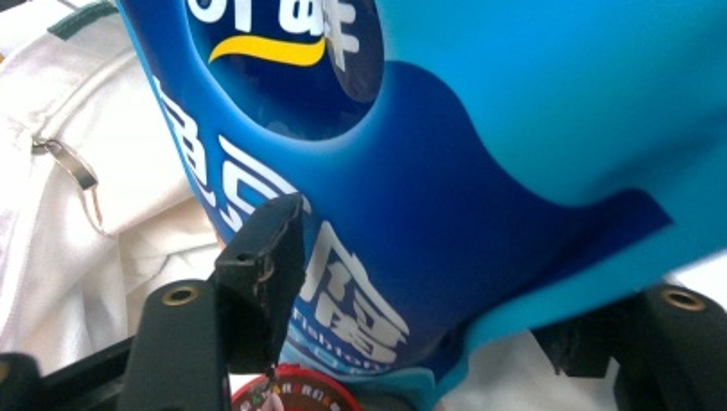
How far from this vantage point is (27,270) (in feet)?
0.549

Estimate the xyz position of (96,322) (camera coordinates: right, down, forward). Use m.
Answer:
(-0.141, 0.062, 0.205)

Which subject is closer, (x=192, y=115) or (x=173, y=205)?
(x=192, y=115)

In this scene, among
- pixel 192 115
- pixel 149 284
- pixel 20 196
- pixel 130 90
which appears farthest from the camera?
pixel 149 284

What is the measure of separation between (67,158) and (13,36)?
0.321 metres

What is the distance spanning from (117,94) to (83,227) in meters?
0.073

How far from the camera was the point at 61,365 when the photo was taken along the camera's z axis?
175 millimetres

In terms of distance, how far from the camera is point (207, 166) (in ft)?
0.358

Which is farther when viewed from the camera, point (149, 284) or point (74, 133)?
point (149, 284)

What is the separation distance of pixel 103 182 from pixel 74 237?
0.035m

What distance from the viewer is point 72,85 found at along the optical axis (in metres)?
0.198

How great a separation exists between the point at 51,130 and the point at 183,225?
0.085 m

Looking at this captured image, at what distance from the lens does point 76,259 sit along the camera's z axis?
19.5cm

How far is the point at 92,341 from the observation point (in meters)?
0.196

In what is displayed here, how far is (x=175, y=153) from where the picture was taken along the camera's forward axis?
0.705ft

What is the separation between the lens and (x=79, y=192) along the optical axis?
0.209 meters

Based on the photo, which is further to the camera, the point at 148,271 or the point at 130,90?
the point at 148,271

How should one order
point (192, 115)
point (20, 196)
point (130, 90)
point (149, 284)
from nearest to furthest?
point (192, 115), point (20, 196), point (130, 90), point (149, 284)

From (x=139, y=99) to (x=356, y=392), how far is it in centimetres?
18.9

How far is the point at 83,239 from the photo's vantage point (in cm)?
19.9

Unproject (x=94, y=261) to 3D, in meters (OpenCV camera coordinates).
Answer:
(-0.143, 0.030, 0.206)

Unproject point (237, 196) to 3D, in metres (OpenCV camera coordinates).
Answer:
(-0.034, -0.002, 0.105)

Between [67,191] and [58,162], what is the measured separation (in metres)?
0.018
